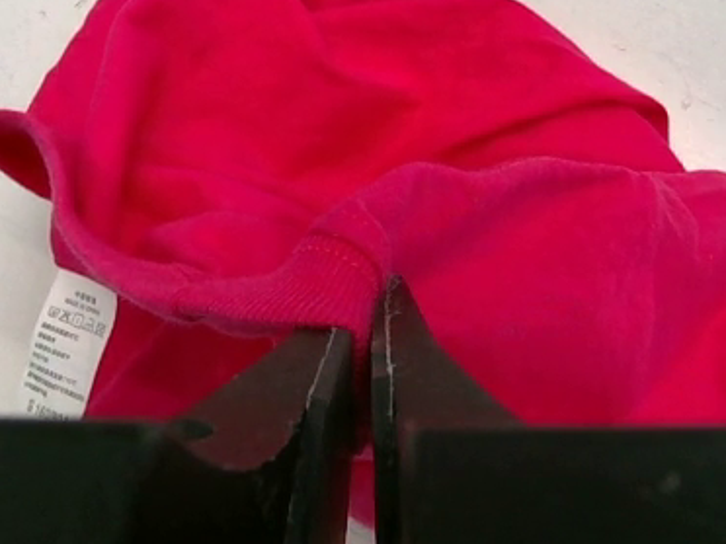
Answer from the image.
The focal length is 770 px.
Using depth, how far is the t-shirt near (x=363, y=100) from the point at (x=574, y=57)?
roughly 9.2 centimetres
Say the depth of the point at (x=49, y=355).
roughly 31.5 centimetres
